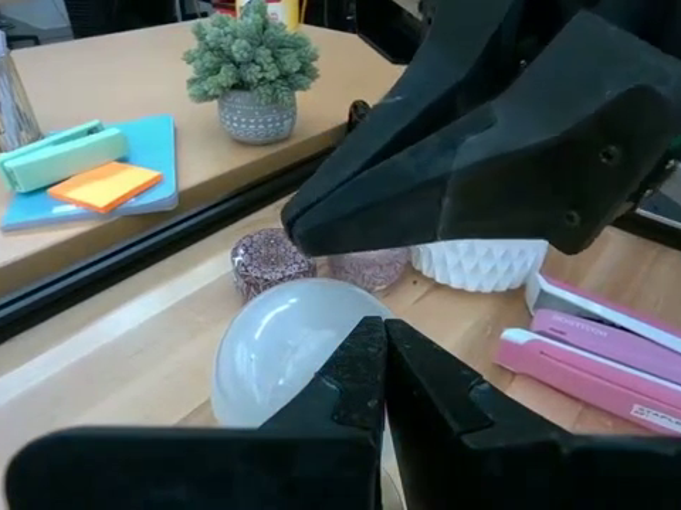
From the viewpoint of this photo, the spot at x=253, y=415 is 12.4 centimetres away.
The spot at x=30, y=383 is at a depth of 27.9 centimetres.
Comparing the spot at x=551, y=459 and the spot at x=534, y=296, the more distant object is the spot at x=534, y=296.
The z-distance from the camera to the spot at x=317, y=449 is 3.4 centimetres.
